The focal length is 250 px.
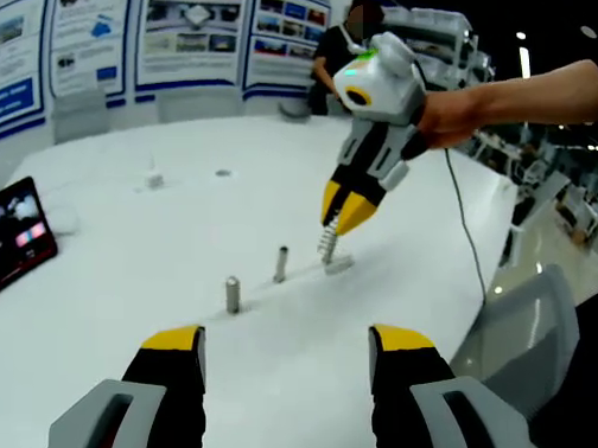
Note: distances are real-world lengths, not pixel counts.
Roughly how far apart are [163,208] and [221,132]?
54.0 centimetres

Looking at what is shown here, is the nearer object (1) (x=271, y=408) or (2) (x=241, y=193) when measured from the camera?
(1) (x=271, y=408)

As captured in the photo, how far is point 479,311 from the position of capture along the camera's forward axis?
0.344 m

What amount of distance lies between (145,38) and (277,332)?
2.173 m

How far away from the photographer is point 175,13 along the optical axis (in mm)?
1280

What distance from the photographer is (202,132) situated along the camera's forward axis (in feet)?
2.763

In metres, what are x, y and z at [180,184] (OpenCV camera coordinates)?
(-0.262, -0.087, 0.512)

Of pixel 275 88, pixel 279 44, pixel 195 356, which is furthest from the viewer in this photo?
pixel 275 88

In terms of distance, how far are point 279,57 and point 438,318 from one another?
8.398 feet

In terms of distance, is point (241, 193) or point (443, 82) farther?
point (443, 82)

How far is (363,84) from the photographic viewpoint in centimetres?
18.9

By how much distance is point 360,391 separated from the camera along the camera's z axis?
226 mm

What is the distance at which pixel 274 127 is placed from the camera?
101.4 cm

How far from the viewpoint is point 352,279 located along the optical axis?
14.52 inches

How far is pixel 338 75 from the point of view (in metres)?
0.204

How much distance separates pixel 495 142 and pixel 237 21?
5321mm

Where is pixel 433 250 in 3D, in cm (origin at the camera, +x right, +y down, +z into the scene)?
(27.6, 5.7, 46.2)

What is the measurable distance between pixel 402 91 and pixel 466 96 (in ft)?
0.311

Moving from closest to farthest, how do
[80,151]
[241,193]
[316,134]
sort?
1. [241,193]
2. [80,151]
3. [316,134]

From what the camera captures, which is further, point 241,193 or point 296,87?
point 296,87

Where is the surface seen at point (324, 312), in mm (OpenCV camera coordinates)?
(34, 115, 312)

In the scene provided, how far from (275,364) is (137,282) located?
0.696 feet

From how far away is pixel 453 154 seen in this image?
4.385ft
